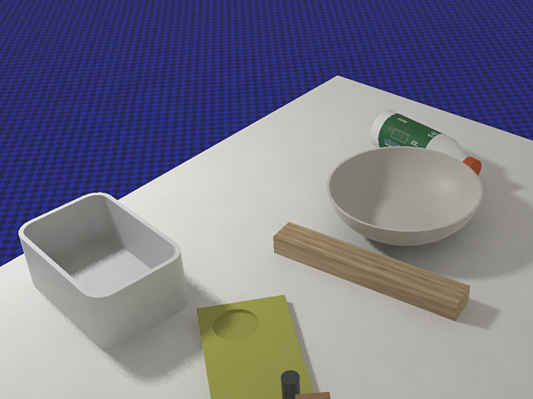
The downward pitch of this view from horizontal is 34 degrees.
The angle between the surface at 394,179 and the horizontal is 41 degrees.
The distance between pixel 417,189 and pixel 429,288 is 20.8 centimetres.
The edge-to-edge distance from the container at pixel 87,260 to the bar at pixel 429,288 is 11.9 centimetres.
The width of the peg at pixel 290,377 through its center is 1.7 centimetres.
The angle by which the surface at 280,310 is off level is 0 degrees.
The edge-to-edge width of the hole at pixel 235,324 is 4.8 centimetres.
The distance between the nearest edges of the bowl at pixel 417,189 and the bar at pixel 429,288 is 1.6 centimetres.
